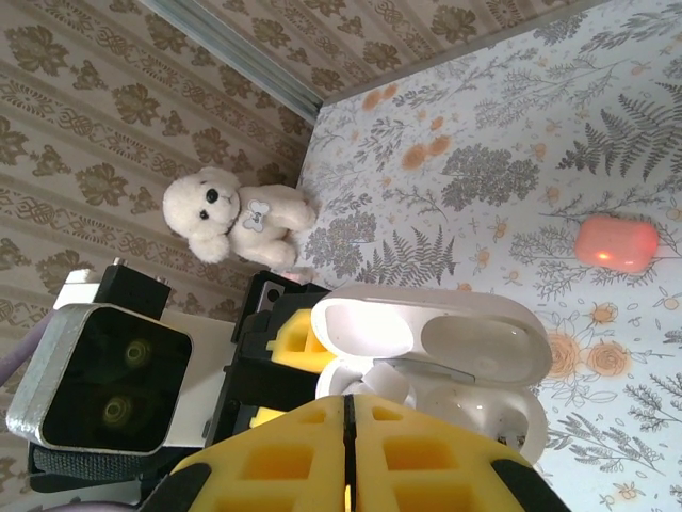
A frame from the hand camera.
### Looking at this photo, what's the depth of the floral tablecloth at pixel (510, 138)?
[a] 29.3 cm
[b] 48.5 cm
b

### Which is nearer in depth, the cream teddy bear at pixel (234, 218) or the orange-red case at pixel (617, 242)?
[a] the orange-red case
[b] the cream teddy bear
a

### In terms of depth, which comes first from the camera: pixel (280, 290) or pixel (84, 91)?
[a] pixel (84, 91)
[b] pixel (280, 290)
b

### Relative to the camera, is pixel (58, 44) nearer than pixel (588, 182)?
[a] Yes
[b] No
b

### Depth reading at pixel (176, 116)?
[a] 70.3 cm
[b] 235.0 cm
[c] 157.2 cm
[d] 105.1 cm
a

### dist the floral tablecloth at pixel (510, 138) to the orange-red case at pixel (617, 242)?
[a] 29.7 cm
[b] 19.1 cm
b

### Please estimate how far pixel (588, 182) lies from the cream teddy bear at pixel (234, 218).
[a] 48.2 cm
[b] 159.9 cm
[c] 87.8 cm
a

